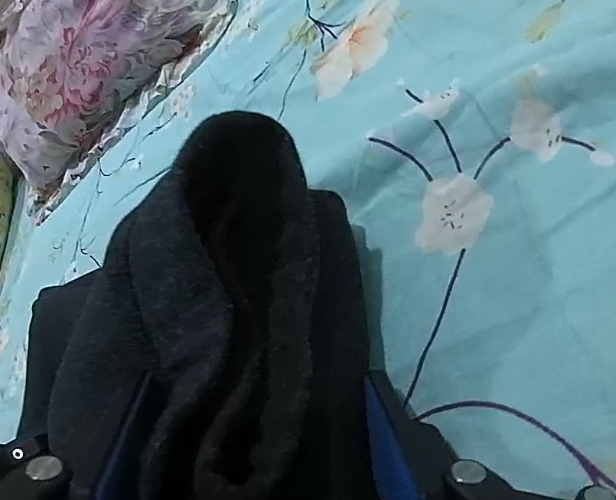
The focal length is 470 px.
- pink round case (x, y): pink round case not visible
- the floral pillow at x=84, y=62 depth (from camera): 18.0in
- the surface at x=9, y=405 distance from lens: 15.8in
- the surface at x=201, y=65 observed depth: 16.3in
